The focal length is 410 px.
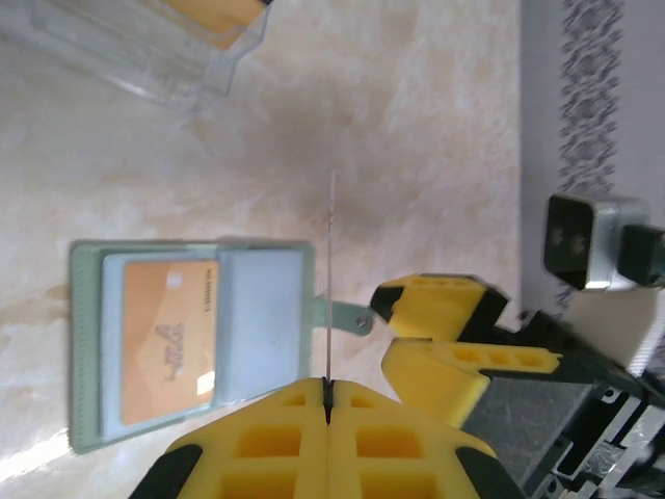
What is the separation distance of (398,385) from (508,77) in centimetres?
53.2

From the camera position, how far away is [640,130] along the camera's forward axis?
1.798ft

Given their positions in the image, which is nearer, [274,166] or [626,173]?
[274,166]

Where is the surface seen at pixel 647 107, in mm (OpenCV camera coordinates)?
(429, -193, 538)

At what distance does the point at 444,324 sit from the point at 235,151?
0.534 ft

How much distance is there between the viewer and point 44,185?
7.22 inches

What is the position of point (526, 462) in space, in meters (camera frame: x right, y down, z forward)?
(0.071, 0.074, 0.144)

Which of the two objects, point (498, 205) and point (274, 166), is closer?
point (274, 166)

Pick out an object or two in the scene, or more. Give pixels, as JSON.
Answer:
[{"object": "thin white card", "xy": [330, 269]}]

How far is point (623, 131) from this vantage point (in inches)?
22.07

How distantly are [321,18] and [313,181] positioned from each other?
119 millimetres

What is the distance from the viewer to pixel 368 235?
1.167 ft

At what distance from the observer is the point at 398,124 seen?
1.230ft

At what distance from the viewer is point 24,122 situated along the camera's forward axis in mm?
177

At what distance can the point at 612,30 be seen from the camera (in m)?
0.55

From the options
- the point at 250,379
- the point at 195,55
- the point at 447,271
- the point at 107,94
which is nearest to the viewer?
the point at 107,94

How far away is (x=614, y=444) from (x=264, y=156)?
0.23 m

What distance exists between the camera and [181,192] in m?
0.23
